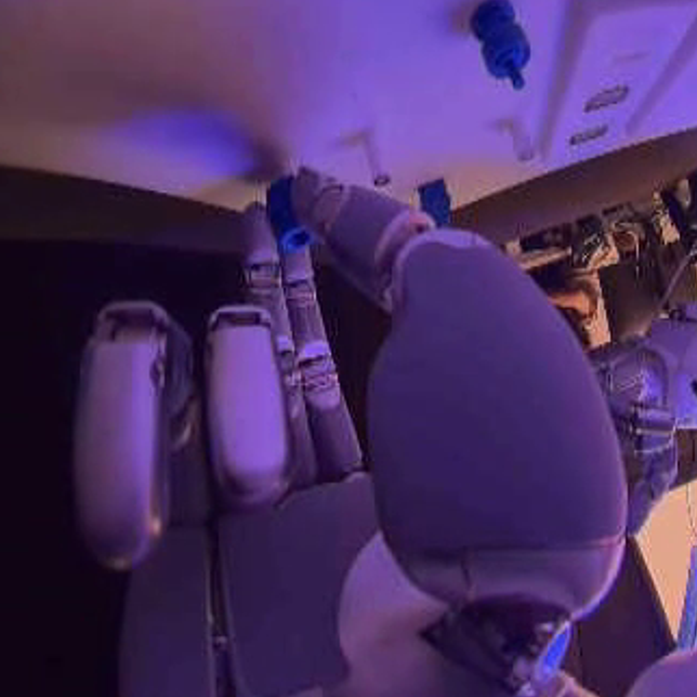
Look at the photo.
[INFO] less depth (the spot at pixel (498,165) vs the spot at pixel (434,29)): The spot at pixel (434,29).
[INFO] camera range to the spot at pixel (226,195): 12.1 cm.
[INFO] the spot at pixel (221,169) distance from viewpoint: 10.1 cm.
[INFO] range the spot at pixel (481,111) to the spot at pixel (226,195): 12.0 cm.
